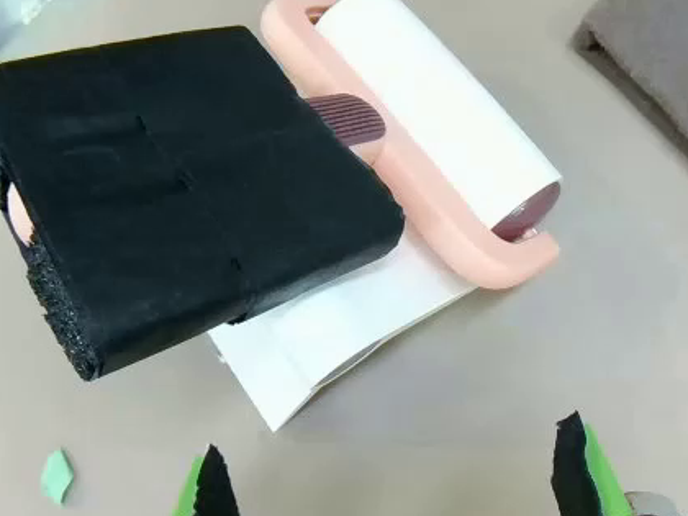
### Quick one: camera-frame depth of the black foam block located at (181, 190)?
12.5 centimeters

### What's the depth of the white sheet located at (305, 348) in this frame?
15.4 centimeters

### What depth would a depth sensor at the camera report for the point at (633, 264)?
22.8 centimeters

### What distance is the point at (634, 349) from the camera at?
22.3 centimeters

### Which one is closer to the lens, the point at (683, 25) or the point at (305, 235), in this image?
the point at (305, 235)

